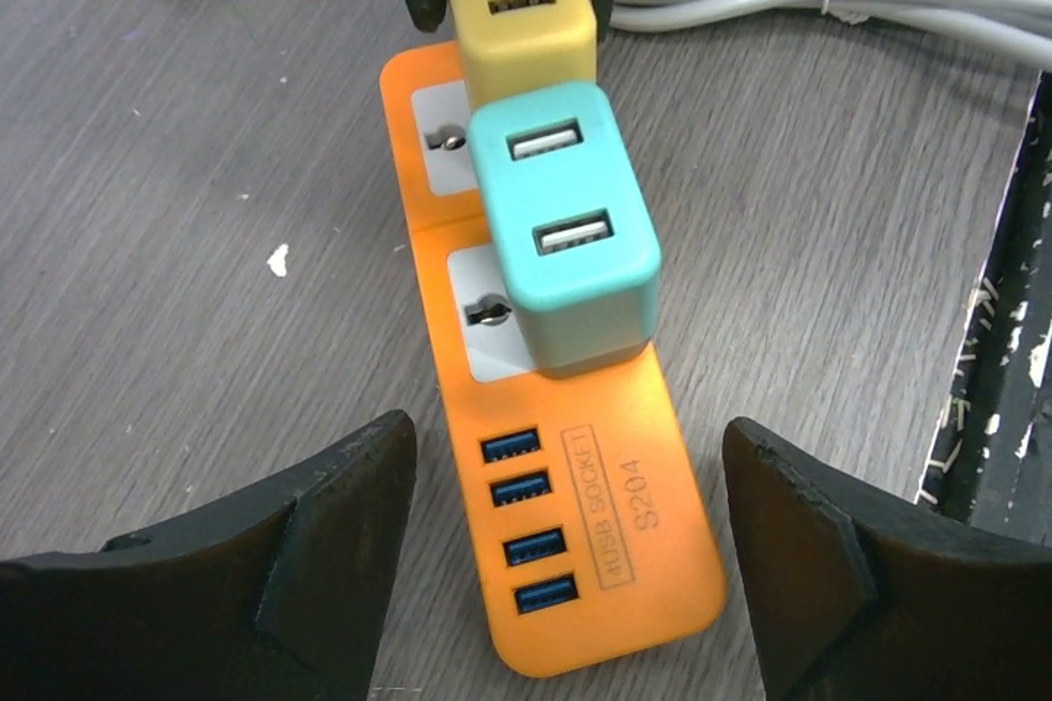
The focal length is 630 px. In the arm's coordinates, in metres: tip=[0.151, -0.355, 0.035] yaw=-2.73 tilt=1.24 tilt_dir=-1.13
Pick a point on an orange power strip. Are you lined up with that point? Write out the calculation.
Orange power strip: pixel (617, 570)
Spot straight below the gripper: (567, 430)
Error right in the image: about 0.012 m
Error up in the image: about -0.033 m
Image right, in the arm's axes = (cos(yaw), sin(yaw)) = (cos(-2.73), sin(-2.73)) = (-0.916, -0.400)
Image up, in the arm's axes = (-sin(yaw), cos(yaw)) = (0.400, -0.916)
Move = error right * image right + error up * image up = 0.012 * (-0.916, -0.400) + (-0.033) * (0.400, -0.916) = (-0.024, 0.025) m
Target = tip + move = (0.151, -0.355) + (-0.024, 0.025) = (0.127, -0.330) m
Distance to move = sqrt((-0.024)^2 + 0.025^2) = 0.035 m
Lined up (within 0.02 m)? 0.035 >= 0.02, so no
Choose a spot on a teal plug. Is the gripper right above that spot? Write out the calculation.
Teal plug: pixel (566, 219)
Spot straight below the gripper: (567, 430)
Error right in the image: about 0.006 m
Error up in the image: about 0.019 m
Image right, in the arm's axes = (cos(yaw), sin(yaw)) = (cos(-2.73), sin(-2.73)) = (-0.916, -0.400)
Image up, in the arm's axes = (-sin(yaw), cos(yaw)) = (0.400, -0.916)
Move = error right * image right + error up * image up = 0.006 * (-0.916, -0.400) + 0.019 * (0.400, -0.916) = (0.002, -0.020) m
Target = tip + move = (0.151, -0.355) + (0.002, -0.020) = (0.153, -0.375) m
Distance to move = sqrt(0.002^2 + (-0.020)^2) = 0.02010 m
Lined up (within 0.02 m)? 0.02010 >= 0.02, so no
